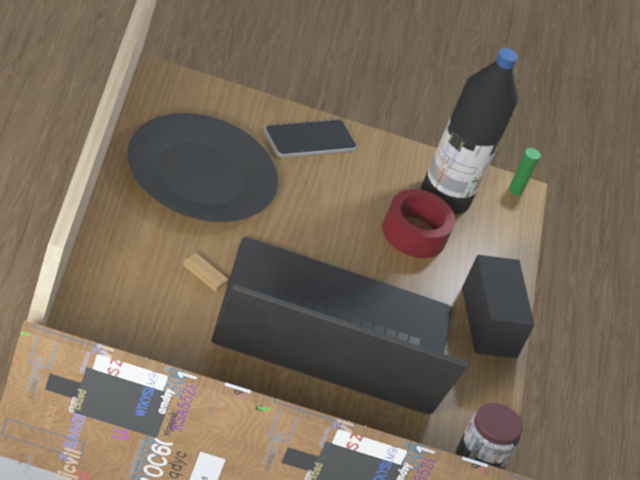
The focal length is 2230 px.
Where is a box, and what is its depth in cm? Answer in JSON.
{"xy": [497, 306], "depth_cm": 339.3}
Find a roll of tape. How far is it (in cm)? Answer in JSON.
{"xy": [424, 212], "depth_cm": 359.1}
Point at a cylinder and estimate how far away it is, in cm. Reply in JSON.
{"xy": [524, 171], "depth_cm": 367.7}
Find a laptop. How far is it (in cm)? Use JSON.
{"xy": [335, 338], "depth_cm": 314.0}
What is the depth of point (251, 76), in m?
4.99
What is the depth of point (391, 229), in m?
3.53
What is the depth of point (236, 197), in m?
3.51
